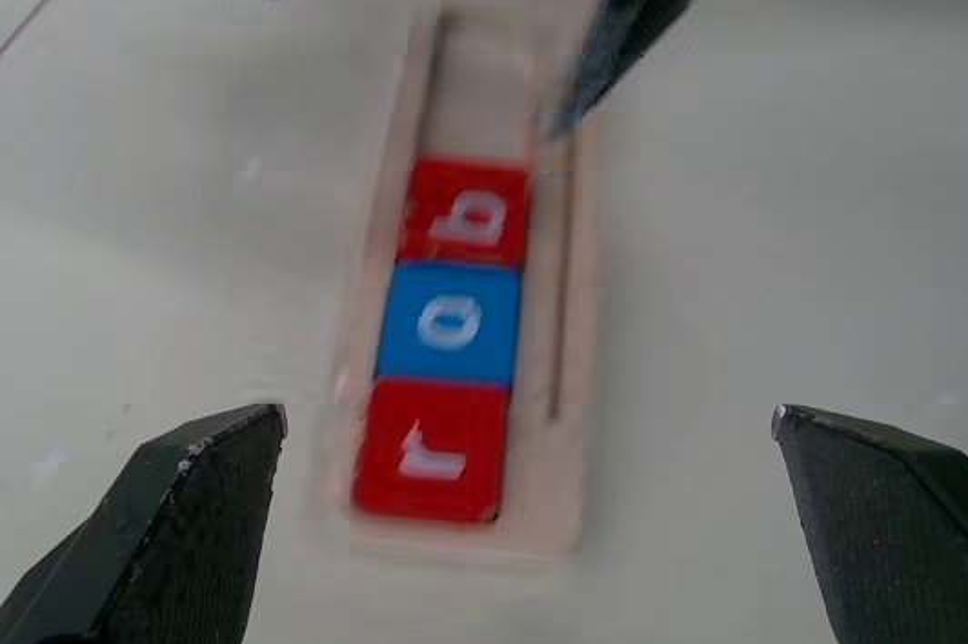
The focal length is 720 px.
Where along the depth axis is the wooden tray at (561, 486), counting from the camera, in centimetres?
15.5 centimetres or so.
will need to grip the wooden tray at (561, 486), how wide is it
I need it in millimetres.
My estimate is 61 millimetres.
